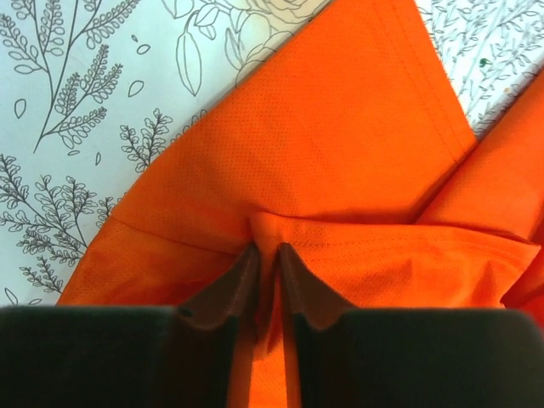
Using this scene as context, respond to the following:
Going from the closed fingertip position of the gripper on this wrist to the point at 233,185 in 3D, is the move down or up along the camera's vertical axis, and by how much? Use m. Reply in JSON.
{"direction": "up", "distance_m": 0.028}

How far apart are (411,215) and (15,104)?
0.17 m

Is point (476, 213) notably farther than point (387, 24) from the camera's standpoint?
Yes

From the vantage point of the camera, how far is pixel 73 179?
4.81 inches

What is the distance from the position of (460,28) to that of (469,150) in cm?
5.6

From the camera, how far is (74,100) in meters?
0.11

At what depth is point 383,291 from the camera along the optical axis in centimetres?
16.1

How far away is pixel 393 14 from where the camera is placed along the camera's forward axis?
5.03 inches

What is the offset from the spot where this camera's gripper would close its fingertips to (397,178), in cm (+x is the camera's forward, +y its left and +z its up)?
(0.9, -6.1, 3.3)

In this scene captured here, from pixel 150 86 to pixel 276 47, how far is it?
0.05 m

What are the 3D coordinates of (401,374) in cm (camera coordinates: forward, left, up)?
(3.0, -1.2, -1.5)

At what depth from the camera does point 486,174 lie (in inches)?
6.24

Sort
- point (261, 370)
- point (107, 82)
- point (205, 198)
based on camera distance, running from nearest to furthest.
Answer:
point (107, 82) → point (205, 198) → point (261, 370)

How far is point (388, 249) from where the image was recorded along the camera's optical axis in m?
0.16

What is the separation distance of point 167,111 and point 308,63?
0.06 m

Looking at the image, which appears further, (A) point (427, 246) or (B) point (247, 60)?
(A) point (427, 246)

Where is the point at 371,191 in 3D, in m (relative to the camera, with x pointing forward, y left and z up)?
(0.158, -0.047, 0.008)

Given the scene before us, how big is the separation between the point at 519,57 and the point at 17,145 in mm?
213

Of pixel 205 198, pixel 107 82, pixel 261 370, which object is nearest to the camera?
pixel 107 82

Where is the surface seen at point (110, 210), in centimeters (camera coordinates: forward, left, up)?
(13.1, 6.4, -0.1)

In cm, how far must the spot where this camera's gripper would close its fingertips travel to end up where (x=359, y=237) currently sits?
4.2

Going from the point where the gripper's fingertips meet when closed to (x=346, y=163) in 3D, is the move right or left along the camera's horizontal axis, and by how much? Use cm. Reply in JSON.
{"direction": "right", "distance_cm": 3.4}

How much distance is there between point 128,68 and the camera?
11.2 cm

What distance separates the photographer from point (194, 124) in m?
0.12

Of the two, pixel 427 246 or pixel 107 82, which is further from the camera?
pixel 427 246

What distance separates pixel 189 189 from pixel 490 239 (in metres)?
0.15

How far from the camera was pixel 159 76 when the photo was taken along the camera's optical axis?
11.6cm
